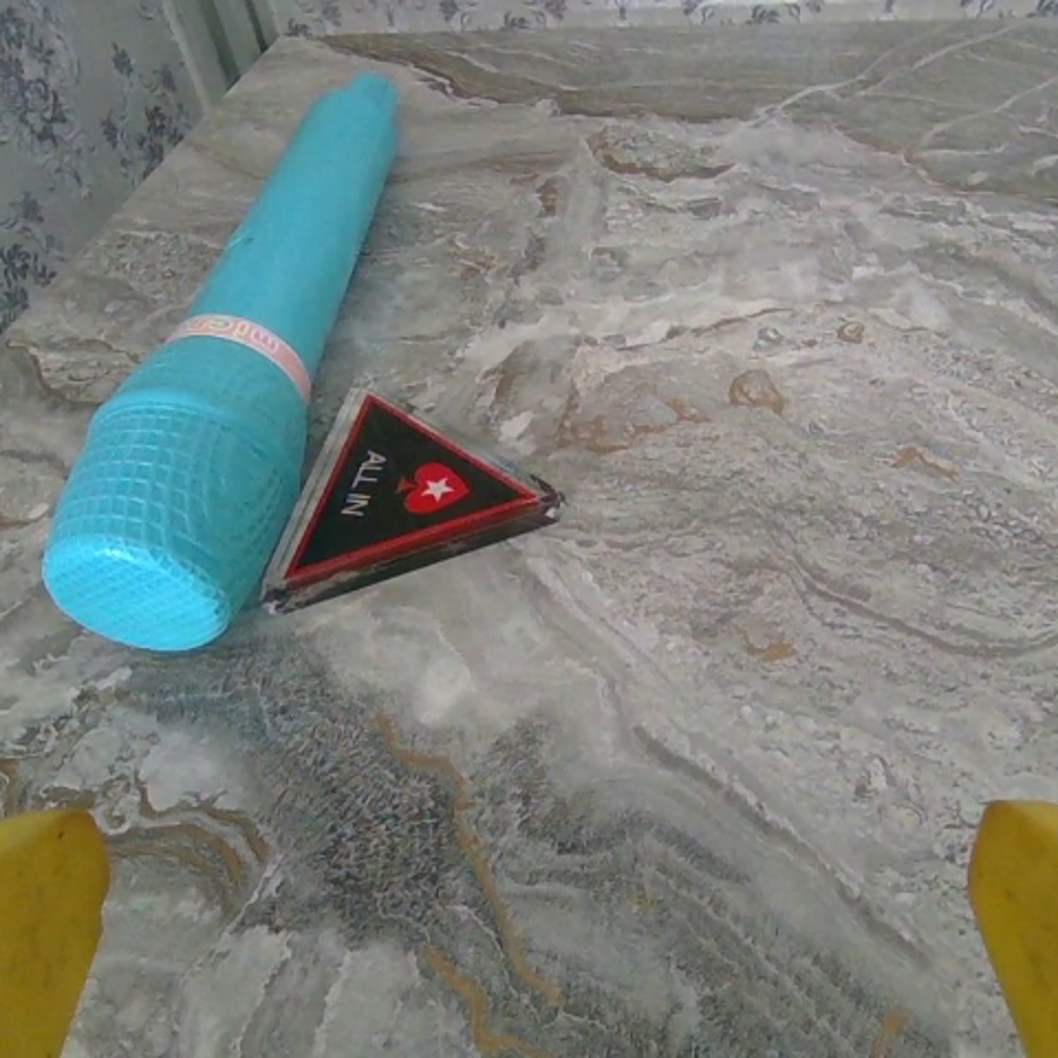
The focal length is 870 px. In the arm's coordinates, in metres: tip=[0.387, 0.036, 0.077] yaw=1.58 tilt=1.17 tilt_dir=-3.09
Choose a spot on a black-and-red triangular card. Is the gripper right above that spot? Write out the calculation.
Black-and-red triangular card: pixel (400, 497)
Going straight down, the gripper lands at: (567, 997)
Error right in the image: about -0.036 m
Error up in the image: about 0.102 m
Image right, in the arm's axes = (cos(yaw), sin(yaw)) = (cos(1.58), sin(1.58)) = (-0.009, 1.000)
Image up, in the arm's axes = (-sin(yaw), cos(yaw)) = (-1.000, -0.009)
Move = error right * image right + error up * image up = -0.036 * (-0.009, 1.000) + 0.102 * (-1.000, -0.009) = (-0.102, -0.037) m
Target = tip + move = (0.387, 0.036) + (-0.102, -0.037) = (0.285, -0.001) m
Length of the move = sqrt((-0.102)^2 + (-0.037)^2) = 0.109 m
Lined up (within 0.02 m)? 0.109 >= 0.02, so no
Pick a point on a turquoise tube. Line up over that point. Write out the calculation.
Turquoise tube: pixel (179, 497)
Going straight down, the gripper lands at: (567, 997)
Error right in the image: about -0.070 m
Error up in the image: about 0.079 m
Image right, in the arm's axes = (cos(yaw), sin(yaw)) = (cos(1.58), sin(1.58)) = (-0.009, 1.000)
Image up, in the arm's axes = (-sin(yaw), cos(yaw)) = (-1.000, -0.009)
Move = error right * image right + error up * image up = -0.070 * (-0.009, 1.000) + 0.079 * (-1.000, -0.009) = (-0.078, -0.071) m
Target = tip + move = (0.387, 0.036) + (-0.078, -0.071) = (0.309, -0.035) m
Length of the move = sqrt((-0.078)^2 + (-0.071)^2) = 0.105 m
Lined up before moving (within 0.02 m)? 0.105 >= 0.02, so no
